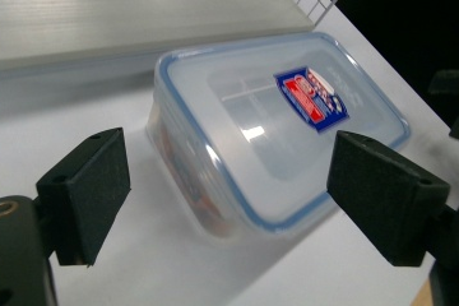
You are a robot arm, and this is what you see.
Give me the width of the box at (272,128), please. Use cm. I'd say 12.8 centimeters.
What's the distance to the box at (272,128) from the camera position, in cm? That's 16.7 centimeters.
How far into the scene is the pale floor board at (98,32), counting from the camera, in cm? Approximately 22.7 centimeters.
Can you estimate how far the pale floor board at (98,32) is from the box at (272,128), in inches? About 6.5 inches.
